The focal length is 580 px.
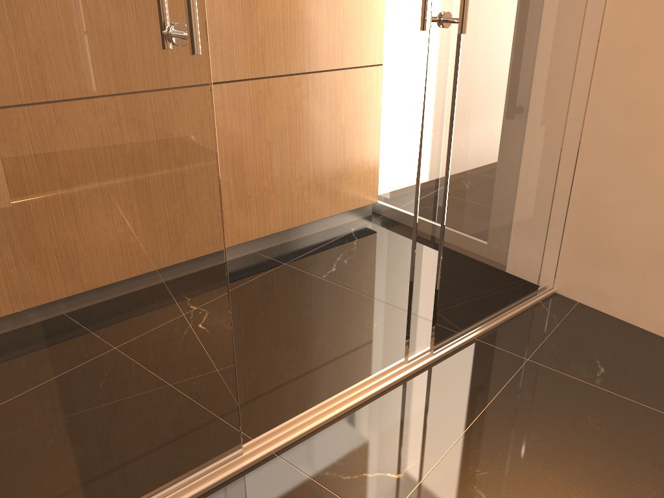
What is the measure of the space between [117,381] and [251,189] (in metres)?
1.68

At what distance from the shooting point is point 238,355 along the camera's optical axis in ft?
7.54

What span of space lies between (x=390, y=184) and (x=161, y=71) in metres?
2.44

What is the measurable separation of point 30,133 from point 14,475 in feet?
2.58

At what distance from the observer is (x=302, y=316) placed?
257cm

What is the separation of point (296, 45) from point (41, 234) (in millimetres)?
1980

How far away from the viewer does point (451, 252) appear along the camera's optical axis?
211cm

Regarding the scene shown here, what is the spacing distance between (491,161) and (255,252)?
1518 millimetres

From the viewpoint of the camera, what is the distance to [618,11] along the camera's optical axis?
222cm

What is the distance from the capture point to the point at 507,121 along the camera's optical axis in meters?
2.07

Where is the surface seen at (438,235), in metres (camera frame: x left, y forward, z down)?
(-0.38, 2.08, -0.05)

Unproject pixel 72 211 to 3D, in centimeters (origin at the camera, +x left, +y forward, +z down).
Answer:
(55, 121, -8)

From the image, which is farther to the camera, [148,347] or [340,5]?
[340,5]

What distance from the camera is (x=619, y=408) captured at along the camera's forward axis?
2.02m

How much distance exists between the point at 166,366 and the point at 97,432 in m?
0.23

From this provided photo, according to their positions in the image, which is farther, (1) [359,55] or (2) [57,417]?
(1) [359,55]

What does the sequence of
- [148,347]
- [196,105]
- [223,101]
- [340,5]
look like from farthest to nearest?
[340,5]
[223,101]
[148,347]
[196,105]

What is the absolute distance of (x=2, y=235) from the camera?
3.74 ft

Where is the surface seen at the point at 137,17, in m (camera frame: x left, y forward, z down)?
(0.40, 1.17, -0.47)

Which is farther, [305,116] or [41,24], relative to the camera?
[305,116]

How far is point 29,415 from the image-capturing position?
4.26ft

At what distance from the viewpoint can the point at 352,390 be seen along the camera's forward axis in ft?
6.84

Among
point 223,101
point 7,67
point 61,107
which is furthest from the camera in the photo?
point 223,101
